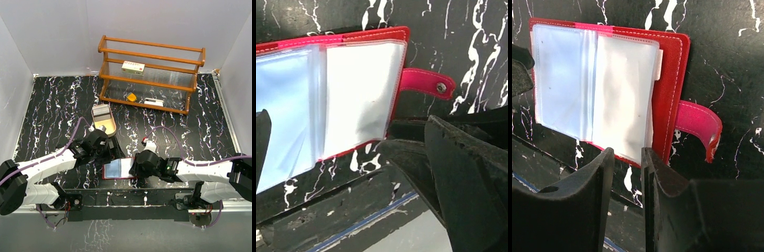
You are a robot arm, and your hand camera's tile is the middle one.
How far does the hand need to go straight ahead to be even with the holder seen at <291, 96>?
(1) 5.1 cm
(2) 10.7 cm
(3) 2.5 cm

(3)

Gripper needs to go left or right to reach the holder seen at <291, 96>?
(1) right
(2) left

(2)

